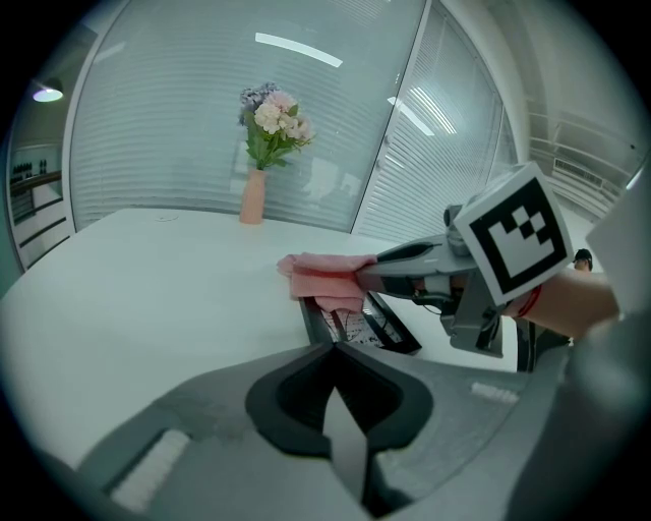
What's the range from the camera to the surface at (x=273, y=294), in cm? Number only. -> 16.5
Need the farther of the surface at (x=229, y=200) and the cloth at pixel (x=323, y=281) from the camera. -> surface at (x=229, y=200)
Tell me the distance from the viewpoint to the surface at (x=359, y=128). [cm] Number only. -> 39.3
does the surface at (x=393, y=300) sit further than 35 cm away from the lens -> no
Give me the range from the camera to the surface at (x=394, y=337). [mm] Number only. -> 146
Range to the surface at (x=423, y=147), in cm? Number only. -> 49.0
